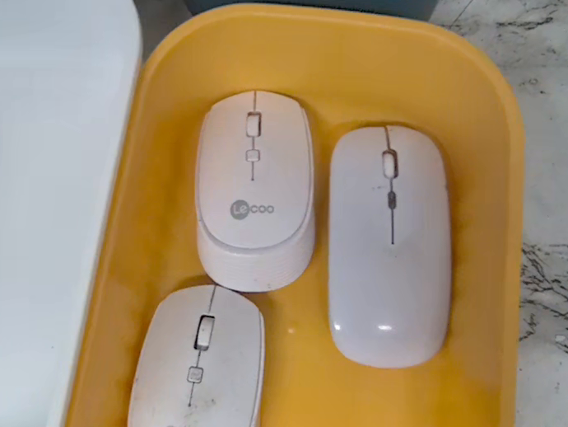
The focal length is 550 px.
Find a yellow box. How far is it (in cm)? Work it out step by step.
Location: (495, 381)
Endpoints: (89, 308), (515, 394)
Size in pixels = sqrt((515 - 89)**2 + (394 - 308)**2) = 435 px
Physical size ~ 16.0 cm
Distance from the camera = focal length * physical size / size in pixels = 550 * 16.0 / 435 = 20.2 cm
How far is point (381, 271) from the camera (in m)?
0.247
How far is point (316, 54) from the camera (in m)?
0.251
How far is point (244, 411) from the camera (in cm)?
24.2
